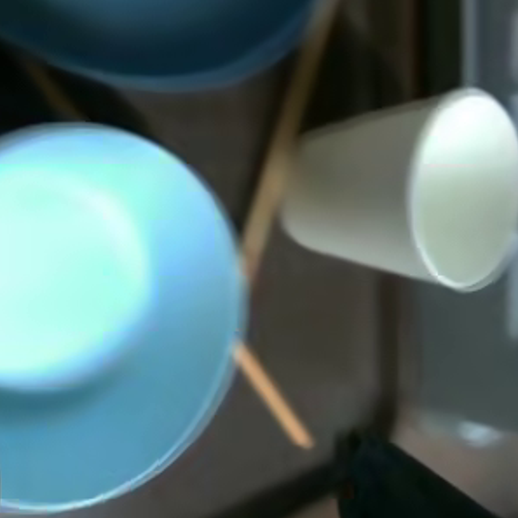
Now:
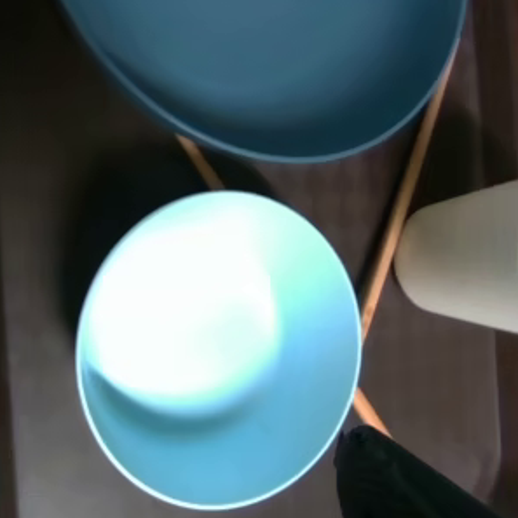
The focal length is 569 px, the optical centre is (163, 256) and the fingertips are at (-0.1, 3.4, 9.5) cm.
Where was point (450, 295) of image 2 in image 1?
[334, 233]
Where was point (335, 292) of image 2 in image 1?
[210, 243]
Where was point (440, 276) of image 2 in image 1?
[324, 212]
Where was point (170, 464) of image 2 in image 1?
[20, 454]
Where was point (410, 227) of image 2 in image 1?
[294, 159]
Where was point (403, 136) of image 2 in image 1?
[285, 51]
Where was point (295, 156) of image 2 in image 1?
[161, 75]
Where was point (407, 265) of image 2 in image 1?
[289, 200]
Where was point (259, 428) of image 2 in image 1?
[125, 394]
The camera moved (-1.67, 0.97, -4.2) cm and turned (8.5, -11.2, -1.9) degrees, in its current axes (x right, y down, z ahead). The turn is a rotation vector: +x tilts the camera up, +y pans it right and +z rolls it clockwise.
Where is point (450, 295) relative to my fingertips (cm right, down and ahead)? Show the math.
Same point in image 1: (334, 233)
Lens distortion: small
Corrected for the turn = (334, 233) rotated by (-8.5, 11.2, 1.9) degrees = (466, 328)
Shift in y = 328 − 295 = 33 px
Pixels from centre = 328 − 256 = 72 px
Depth = (focal length × move down − pixels from centre × move ahead) ÷ shift = (569 × 0.97 − 72 × (-4.2)) ÷ 33 = (551.93 − (-302.4)) ÷ 33 = 854.33 ÷ 33 = 25.9 cm
Right of the camera = (x − centre x) × depth ÷ focal length = (450 − 163) × 25.9 ÷ 569 = 13.1 cm
Down from the camera = (y − centre y) × depth ÷ focal length = (295 − 256) × 25.9 ÷ 569 = 1.8 cm
Offset = (right, down, depth) − fingertips = (13.1, 1.8, 25.9) − (-0.1, 3.4, 9.5) = (13.2, -1.6, 16.4) cm
Between the fingers? no
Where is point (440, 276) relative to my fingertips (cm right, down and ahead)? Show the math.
Same point in image 1: (324, 212)
Lens distortion: small
Corrected for the turn = (324, 212) rotated by (-8.5, 11.2, 1.9) degrees = (453, 304)
Shift in y = 304 − 276 = 28 px
Pixels from centre = 304 − 256 = 48 px
Depth = (focal length × move down − pixels from centre × move ahead) ÷ shift = (569 × 0.97 − 48 × (-4.2)) ÷ 28 = (551.93 − (-201.6)) ÷ 28 = 753.53 ÷ 28 = 26.9 cm
Right of the camera = (x − centre x) × depth ÷ focal length = (440 − 163) × 26.9 ÷ 569 = 13.1 cm
Down from the camera = (y − centre y) × depth ÷ focal length = (276 − 256) × 26.9 ÷ 569 = 0.9 cm
Offset = (right, down, depth) − fingertips = (13.1, 0.9, 26.9) − (-0.1, 3.4, 9.5) = (13.2, -2.5, 17.4) cm
Between the fingers? no
